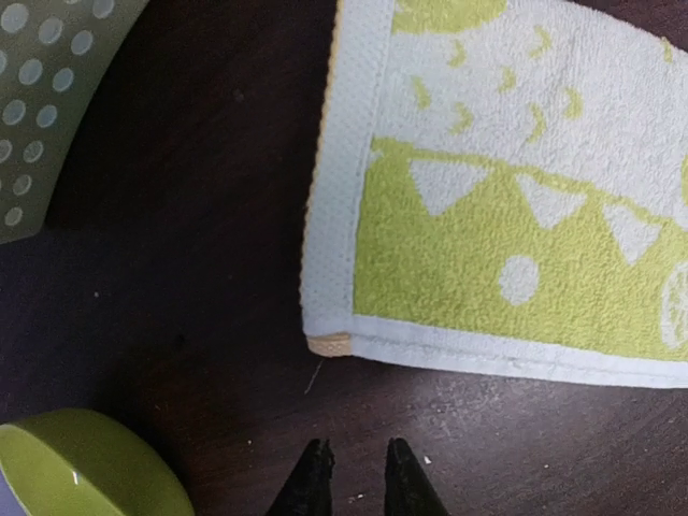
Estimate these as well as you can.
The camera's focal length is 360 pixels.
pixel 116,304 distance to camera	0.13 meters
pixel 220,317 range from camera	0.12 meters
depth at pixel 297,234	0.11 meters
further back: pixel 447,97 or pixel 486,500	pixel 486,500
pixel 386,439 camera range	0.13 meters
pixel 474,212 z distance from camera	0.11 meters
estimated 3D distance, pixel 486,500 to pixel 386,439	0.06 meters
